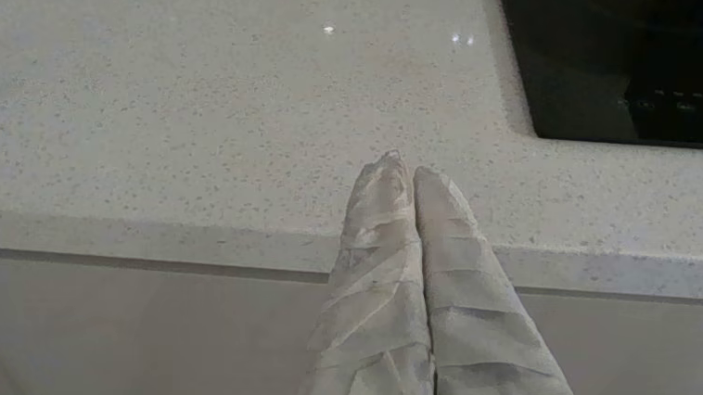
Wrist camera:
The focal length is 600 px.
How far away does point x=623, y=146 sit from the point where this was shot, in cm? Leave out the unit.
42.5
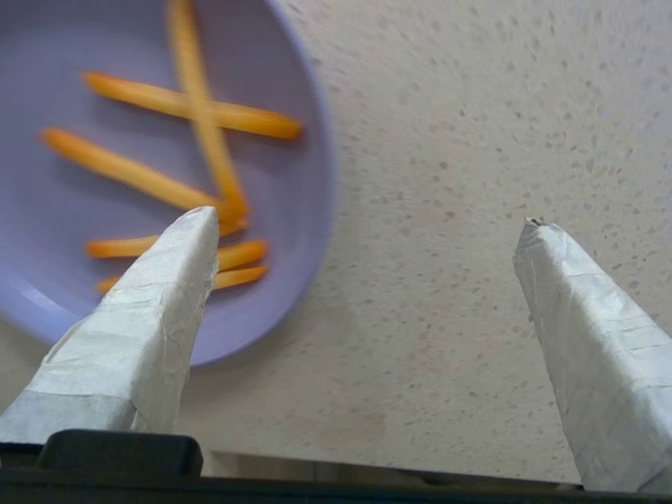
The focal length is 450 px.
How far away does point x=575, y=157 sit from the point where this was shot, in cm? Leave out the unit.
18.6
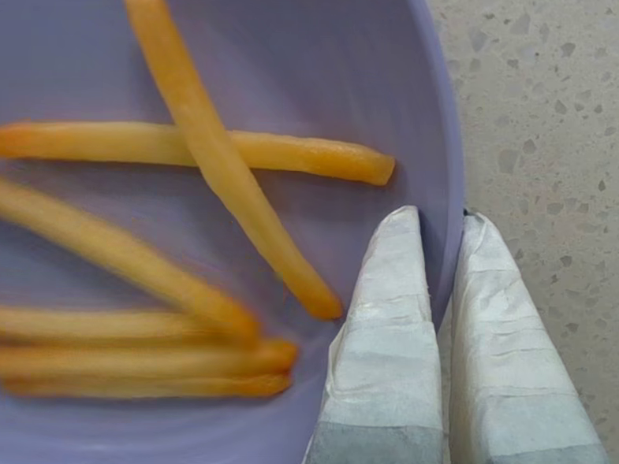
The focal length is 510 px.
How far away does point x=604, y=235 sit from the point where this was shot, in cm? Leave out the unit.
12.5
